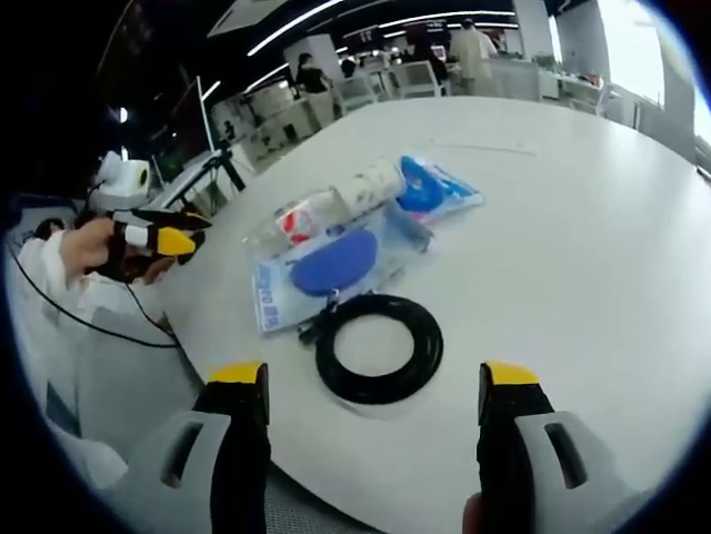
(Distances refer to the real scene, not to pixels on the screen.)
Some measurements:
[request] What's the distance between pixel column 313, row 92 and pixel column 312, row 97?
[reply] approximately 3.9 inches
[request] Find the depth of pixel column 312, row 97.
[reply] approximately 116.4 inches
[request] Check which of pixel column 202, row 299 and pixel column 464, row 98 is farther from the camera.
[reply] pixel column 464, row 98
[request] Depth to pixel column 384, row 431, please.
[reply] approximately 5.7 inches
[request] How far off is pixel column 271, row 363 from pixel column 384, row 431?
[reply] approximately 5.3 inches
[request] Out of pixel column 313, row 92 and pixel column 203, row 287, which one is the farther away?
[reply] pixel column 313, row 92
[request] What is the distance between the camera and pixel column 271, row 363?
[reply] approximately 8.4 inches
